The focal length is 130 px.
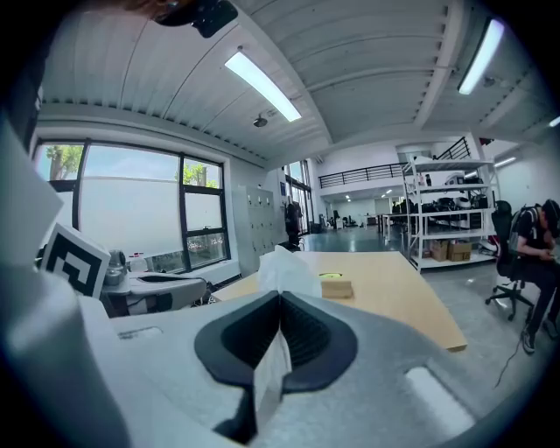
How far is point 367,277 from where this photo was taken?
2.000 ft

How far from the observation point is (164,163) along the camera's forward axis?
1666 millimetres

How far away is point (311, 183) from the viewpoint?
4.698m

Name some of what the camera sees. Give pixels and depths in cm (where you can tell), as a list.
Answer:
- tissue (284, 271)
- box (334, 286): 46.8 cm

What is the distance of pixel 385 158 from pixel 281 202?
379.9 cm

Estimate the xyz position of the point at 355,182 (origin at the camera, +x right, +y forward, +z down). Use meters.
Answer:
(2.543, 4.062, -1.449)

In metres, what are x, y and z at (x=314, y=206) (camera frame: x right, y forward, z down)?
(1.210, 4.697, -0.649)

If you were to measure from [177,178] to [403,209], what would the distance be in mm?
5831

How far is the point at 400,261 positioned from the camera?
71.6cm

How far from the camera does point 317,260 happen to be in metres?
1.043

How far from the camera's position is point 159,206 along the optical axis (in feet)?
5.396

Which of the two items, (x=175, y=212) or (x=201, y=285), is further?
(x=175, y=212)

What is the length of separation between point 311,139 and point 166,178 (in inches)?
114.82

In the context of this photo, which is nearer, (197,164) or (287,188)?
(197,164)

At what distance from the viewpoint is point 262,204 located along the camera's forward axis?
2.704m

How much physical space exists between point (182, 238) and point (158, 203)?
27.18 inches

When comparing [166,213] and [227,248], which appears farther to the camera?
[227,248]

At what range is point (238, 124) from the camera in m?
1.878
